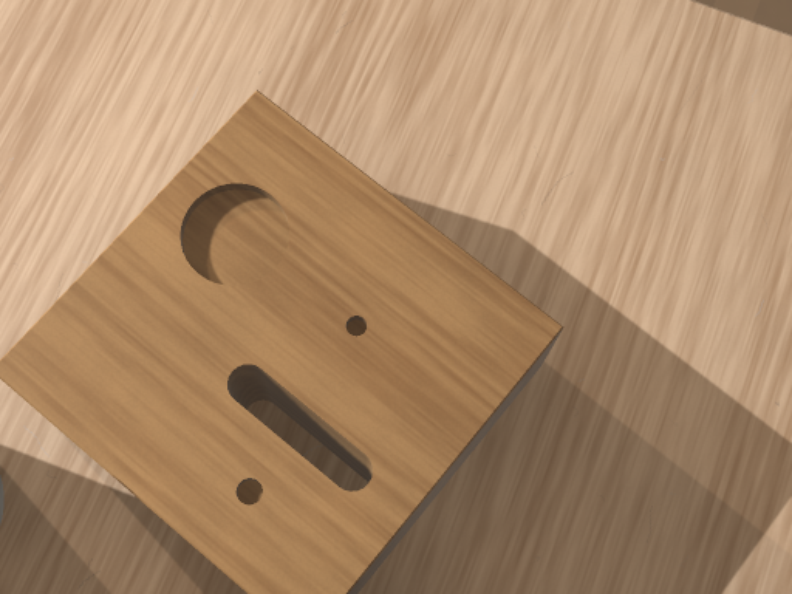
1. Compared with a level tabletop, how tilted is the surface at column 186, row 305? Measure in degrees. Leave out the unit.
0
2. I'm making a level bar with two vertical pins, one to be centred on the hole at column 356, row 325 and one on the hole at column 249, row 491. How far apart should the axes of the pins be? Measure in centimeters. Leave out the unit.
5
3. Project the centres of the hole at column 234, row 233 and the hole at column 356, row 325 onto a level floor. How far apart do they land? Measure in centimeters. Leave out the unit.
4
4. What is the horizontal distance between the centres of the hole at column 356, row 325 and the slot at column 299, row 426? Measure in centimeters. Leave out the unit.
3
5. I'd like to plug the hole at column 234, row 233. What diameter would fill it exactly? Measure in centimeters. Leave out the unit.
3
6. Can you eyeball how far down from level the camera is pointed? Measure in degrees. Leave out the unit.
73
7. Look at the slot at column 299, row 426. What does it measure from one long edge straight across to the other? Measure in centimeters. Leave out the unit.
1
